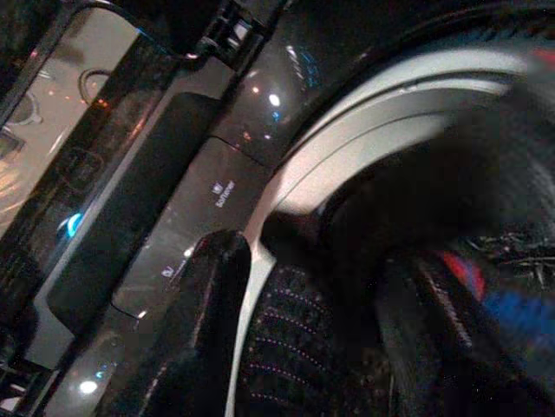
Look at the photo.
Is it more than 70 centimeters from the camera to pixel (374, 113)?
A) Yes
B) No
B) No
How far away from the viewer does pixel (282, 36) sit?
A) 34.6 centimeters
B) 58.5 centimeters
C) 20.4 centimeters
A) 34.6 centimeters
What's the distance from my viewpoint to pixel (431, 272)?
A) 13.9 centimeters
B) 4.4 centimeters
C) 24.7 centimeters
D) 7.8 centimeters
D) 7.8 centimeters
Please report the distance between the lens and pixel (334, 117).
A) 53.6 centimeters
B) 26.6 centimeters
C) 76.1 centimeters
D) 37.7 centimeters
D) 37.7 centimeters
